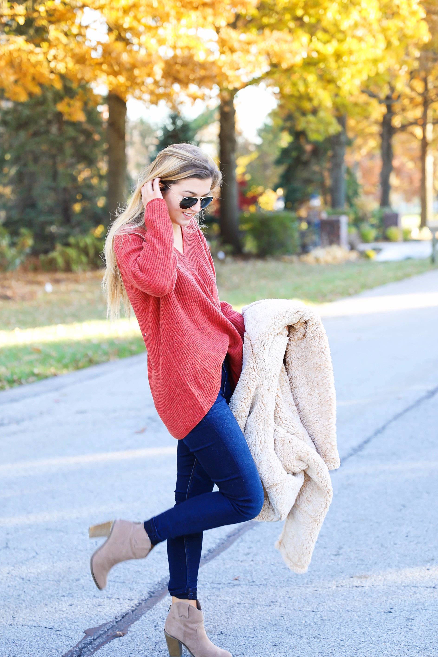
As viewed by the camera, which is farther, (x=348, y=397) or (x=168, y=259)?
(x=348, y=397)

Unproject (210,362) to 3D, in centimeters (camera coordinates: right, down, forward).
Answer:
(-3, 12, 269)

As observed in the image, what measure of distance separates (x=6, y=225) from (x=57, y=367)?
582 inches

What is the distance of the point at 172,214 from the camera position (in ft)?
9.16

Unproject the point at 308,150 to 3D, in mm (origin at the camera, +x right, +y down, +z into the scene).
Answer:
(3974, -7932, 33411)

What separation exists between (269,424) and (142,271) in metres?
0.78

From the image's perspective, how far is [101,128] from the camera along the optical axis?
72.8 feet

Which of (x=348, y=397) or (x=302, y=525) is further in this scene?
(x=348, y=397)

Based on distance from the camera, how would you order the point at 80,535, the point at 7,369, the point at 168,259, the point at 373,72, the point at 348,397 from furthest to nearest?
1. the point at 373,72
2. the point at 7,369
3. the point at 348,397
4. the point at 80,535
5. the point at 168,259

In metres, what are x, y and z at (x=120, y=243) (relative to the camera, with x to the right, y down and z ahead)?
(-0.36, -0.31, 2.69)

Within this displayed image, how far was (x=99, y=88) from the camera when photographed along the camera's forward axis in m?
17.9

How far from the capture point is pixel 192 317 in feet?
8.86

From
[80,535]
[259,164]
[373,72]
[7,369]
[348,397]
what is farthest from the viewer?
[259,164]

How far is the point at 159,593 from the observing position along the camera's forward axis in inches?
136

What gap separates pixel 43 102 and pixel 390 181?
836 inches

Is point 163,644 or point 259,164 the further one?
point 259,164

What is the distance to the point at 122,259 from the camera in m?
2.65

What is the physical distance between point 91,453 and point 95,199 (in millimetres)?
17776

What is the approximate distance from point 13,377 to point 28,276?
12.2 m

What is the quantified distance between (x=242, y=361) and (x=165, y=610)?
124 cm

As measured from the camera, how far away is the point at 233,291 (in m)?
15.5

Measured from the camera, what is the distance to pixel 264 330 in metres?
2.89

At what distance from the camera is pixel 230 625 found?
3.12m
